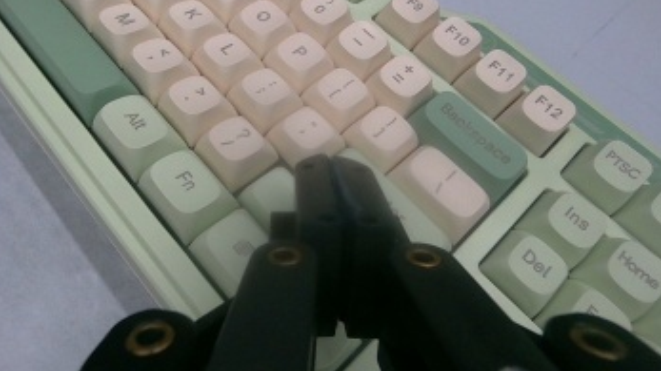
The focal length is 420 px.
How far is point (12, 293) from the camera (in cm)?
11.3
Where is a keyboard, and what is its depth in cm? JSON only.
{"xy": [193, 67], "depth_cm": 12.8}
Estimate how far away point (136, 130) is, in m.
0.112
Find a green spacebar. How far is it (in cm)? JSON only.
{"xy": [88, 80], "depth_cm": 11.8}
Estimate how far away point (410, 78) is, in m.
0.132
